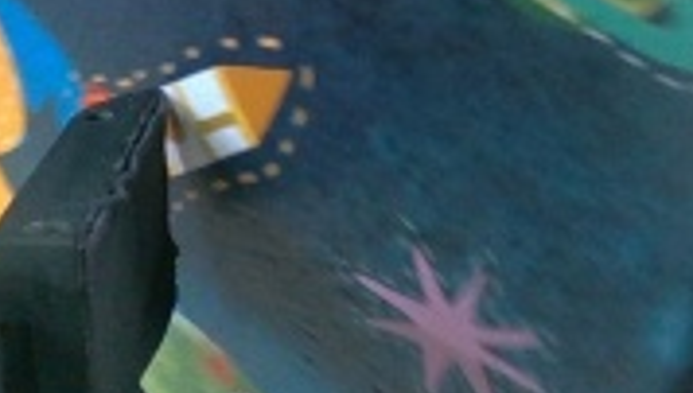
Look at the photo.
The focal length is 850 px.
Please identify which of the spot at pixel [266, 328] and the spot at pixel [134, 363] is nearest the camera.
1) the spot at pixel [134, 363]
2) the spot at pixel [266, 328]
1
How far away from the viewer does the spot at pixel [679, 83] sit?
1) 3.0 inches
2) 2.0 inches
1
Please report the distance between the lens and the spot at pixel [134, 305].
1) 10.3 inches
2) 18.1 inches
3) 3.4 inches
4) 5.9 inches
3
Distance of the spot at pixel [177, 153] from the lens?
1) 1.8 inches
2) 2.7 inches
3) 3.9 inches
4) 5.6 inches
3
Checking: how far is the spot at pixel [379, 359] from my camera right now?
1) 13.6 inches
2) 6.5 inches
3) 9.4 inches
4) 4.5 inches
4
Say the depth of the spot at pixel [609, 169].
1) 2.1 inches
2) 1.3 inches
3) 5.2 inches
4) 3.3 inches
4
Distance of the spot at pixel [379, 359] relative to the spot at pixel [266, 328]?
0.7 inches
